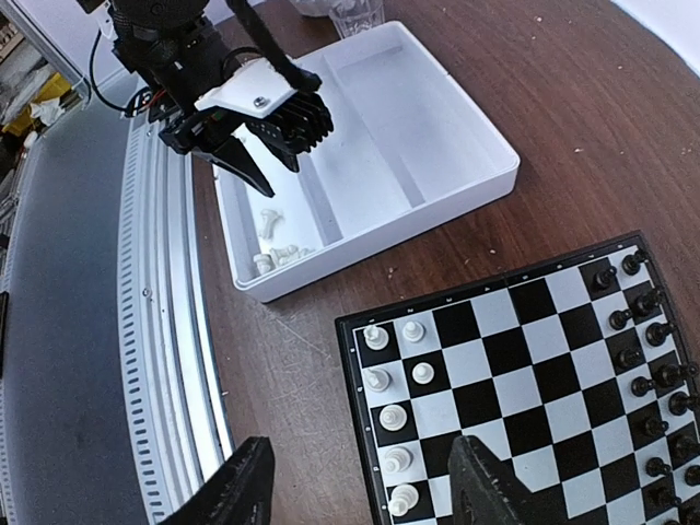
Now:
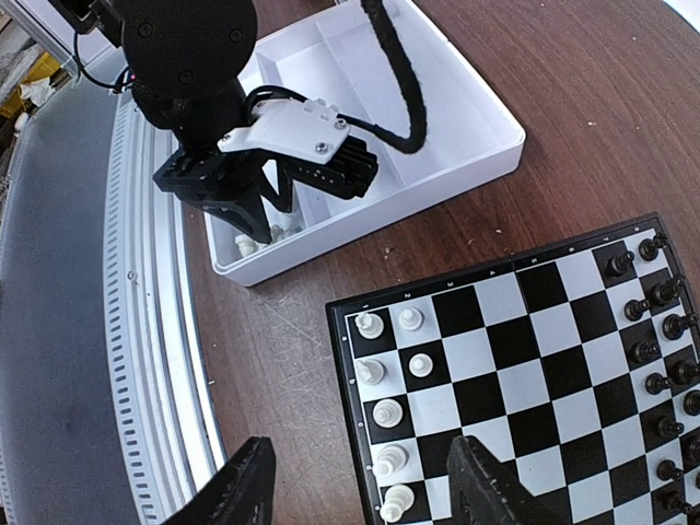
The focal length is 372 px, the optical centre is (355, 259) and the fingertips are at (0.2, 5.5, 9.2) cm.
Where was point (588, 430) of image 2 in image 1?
[579, 430]
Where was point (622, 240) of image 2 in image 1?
[607, 256]
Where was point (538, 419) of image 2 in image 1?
[532, 421]
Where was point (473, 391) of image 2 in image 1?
[471, 396]
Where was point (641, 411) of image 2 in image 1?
[628, 412]
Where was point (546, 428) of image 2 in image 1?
[539, 429]
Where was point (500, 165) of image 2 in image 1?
[496, 189]
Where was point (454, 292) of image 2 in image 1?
[452, 307]
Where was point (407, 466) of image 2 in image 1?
[411, 466]
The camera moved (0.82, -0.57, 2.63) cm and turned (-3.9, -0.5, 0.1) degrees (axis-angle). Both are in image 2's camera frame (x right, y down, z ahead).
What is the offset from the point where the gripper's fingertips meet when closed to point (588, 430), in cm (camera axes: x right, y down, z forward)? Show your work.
In image 1: (579, 430)
Lens distortion: significant, but it mostly cancels in the depth
With the camera's turn undone = (579, 430) rotated by (3.9, 0.5, -0.1) degrees = (577, 401)
Parallax in y = 401 − 430 = -29 px
Pixels from centre = 401 − 259 = 142 px
Depth = (focal length × move down − pixels from centre × move ahead) ÷ parallax = (372 × (-0.57) − 142 × 2.63) ÷ (-29) = (-212.04 − 373.46) ÷ (-29) = -585.5 ÷ (-29) = 20.2 cm
Right of the camera ≈ 16.1 cm
Down from the camera ≈ 11.7 cm
Offset = (right, down, depth) − fingertips = (16.1, 11.7, 20.2) − (0.2, 5.5, 9.2) = (15.9, 6.2, 11.0) cm
Would the fingertips close on that exact spot? no
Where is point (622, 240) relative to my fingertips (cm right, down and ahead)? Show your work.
In image 1: (607, 256)
Lens distortion: too large to triangulate
Depth ≈ 23.3 cm
Right of the camera ≈ 20.4 cm
Down from the camera ≈ -1.5 cm
Offset = (right, down, depth) − fingertips = (20.4, -1.5, 23.3) − (0.2, 5.5, 9.2) = (20.2, -7.0, 14.1) cm
Would the fingertips close on that exact spot? no
